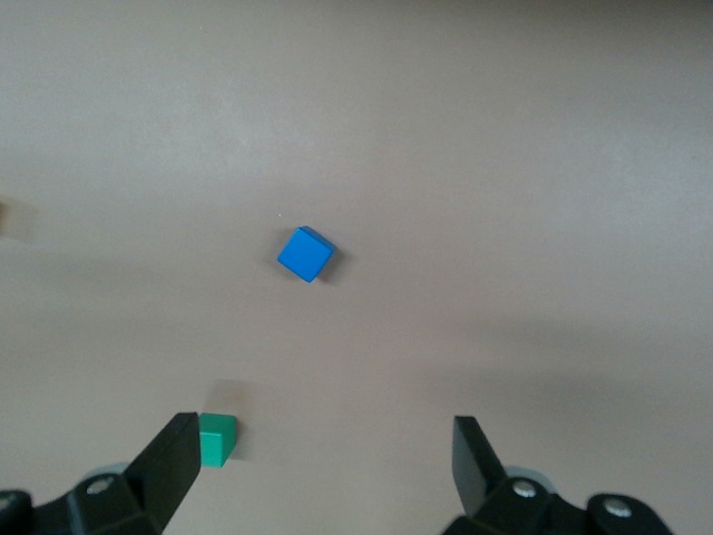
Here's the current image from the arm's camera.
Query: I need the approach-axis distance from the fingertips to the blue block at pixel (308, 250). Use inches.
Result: 14.1 inches.
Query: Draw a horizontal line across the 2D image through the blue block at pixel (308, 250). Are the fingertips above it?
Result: No.
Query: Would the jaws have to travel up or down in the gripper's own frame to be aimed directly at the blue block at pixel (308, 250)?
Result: Move the gripper up.
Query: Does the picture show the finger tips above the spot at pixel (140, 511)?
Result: Yes.
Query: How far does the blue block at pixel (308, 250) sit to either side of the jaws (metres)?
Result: It's 0.047 metres to the left.
